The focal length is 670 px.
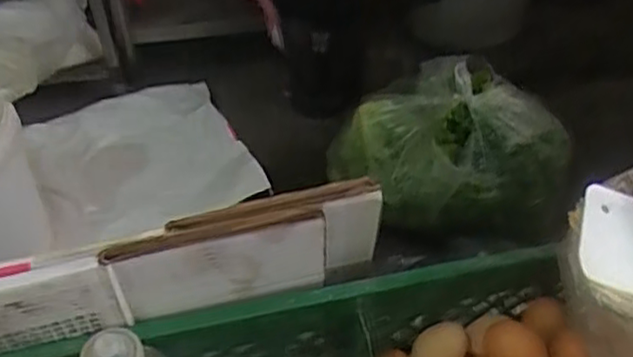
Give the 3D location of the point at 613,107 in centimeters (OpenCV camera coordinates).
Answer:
(75.4, -18.0, 171.0)

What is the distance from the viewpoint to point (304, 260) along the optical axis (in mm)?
533

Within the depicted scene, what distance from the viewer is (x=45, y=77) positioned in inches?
68.64

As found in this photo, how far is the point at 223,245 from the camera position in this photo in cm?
48.9

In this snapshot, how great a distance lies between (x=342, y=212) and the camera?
52.3cm

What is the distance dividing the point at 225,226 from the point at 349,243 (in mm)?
122

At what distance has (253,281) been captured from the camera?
1.760 ft

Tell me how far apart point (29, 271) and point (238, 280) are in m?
0.153

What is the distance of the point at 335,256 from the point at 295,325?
67 millimetres

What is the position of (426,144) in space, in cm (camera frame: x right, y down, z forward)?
(22.5, -7.0, 137.6)

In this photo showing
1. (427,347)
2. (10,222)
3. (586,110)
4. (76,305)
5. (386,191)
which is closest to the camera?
(76,305)

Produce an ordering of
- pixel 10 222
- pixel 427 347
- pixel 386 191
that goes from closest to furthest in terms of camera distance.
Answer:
1. pixel 427 347
2. pixel 10 222
3. pixel 386 191

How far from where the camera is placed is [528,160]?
1.358 metres

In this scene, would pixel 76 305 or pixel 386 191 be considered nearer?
pixel 76 305

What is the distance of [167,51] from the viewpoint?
1.732 m

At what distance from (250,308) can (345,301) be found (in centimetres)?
7.7

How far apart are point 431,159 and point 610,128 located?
584 mm

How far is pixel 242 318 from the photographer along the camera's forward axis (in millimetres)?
529

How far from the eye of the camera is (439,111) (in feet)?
4.545

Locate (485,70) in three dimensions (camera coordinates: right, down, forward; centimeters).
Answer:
(35.7, -22.8, 142.1)

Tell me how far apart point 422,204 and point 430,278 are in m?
0.836

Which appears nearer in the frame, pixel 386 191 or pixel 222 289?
pixel 222 289

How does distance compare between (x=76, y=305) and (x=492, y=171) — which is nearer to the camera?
(x=76, y=305)
